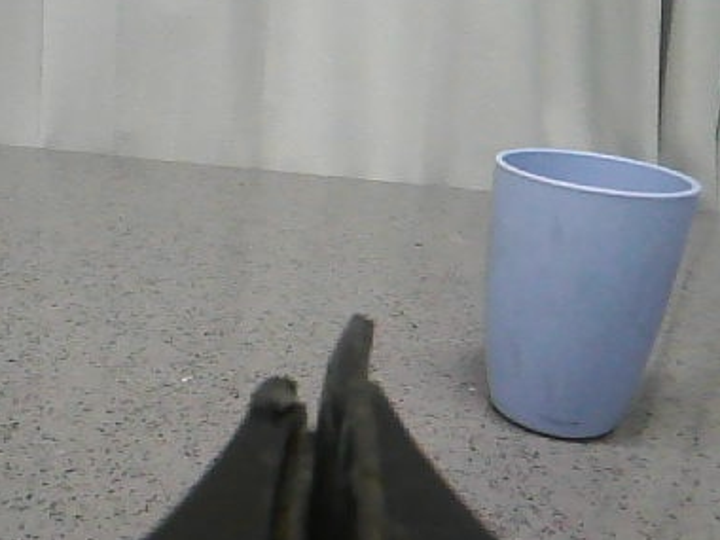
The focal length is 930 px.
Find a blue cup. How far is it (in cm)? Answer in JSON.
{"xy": [590, 228], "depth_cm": 33.5}
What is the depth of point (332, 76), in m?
0.773
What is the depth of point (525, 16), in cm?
75.7
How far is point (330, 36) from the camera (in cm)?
76.3
